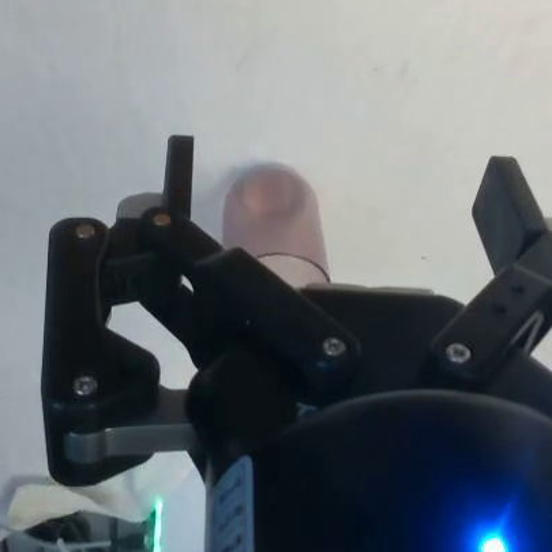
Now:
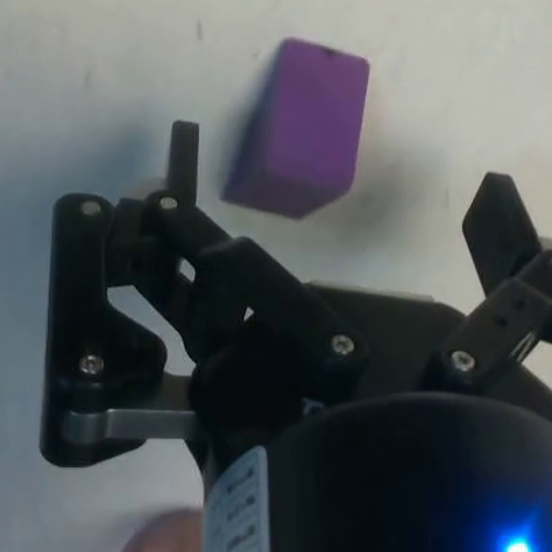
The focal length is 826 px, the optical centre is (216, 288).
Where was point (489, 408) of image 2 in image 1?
on the gripper
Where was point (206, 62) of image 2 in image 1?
out of view
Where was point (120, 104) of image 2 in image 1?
out of view
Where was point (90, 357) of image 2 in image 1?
moved
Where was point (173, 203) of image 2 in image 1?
moved
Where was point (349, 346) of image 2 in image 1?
moved
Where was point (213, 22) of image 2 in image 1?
out of view
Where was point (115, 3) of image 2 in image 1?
out of view
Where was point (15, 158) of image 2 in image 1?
out of view
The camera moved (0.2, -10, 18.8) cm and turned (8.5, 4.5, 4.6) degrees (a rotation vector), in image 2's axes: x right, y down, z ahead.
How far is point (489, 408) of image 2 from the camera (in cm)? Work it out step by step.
Same point in image 1: it moves with the camera, so can't triangulate
Depth by eye ≈ 11.9 cm
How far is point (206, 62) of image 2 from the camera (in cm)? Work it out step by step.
Same point in image 1: out of view, so can't triangulate
Depth by eye ≈ 25.2 cm
